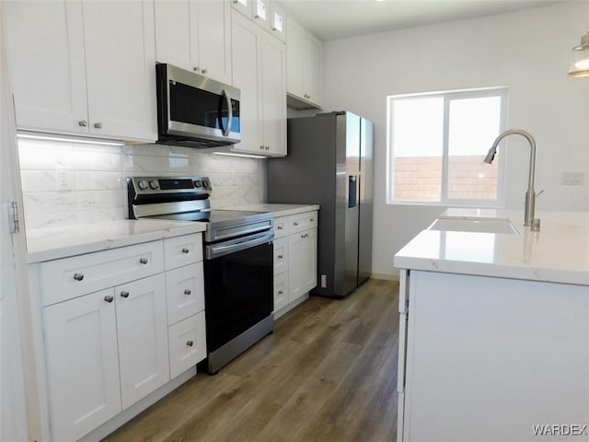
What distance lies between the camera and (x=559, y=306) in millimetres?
1032

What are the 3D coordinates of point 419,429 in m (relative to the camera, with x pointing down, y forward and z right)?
(0.69, 1.25, 0.41)

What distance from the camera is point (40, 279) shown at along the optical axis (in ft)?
4.34

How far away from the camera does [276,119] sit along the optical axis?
10.9 feet

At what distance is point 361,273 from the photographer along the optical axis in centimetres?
396

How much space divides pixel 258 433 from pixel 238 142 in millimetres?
1835

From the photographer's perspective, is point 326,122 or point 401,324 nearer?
point 401,324

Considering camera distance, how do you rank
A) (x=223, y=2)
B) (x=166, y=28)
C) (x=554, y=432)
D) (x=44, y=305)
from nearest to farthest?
(x=554, y=432), (x=44, y=305), (x=166, y=28), (x=223, y=2)

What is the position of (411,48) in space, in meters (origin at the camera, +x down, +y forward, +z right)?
(-1.76, 3.86, 1.20)

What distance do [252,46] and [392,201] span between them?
2.19 metres

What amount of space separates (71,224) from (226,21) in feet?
5.56

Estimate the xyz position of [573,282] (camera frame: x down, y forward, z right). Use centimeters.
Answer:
(16, 96, 71)

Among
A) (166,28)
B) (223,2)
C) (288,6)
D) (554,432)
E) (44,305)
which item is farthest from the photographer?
(288,6)

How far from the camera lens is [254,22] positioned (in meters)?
2.93

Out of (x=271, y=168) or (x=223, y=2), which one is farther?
(x=271, y=168)

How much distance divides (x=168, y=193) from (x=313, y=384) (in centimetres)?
147

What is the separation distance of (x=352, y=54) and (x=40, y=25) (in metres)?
3.22

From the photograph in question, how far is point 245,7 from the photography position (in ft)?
9.20

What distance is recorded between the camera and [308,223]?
3.37 meters

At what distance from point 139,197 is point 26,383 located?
1.26 metres

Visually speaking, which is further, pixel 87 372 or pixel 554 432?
pixel 87 372

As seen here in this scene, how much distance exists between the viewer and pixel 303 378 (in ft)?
7.06

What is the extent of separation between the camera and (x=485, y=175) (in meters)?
3.78
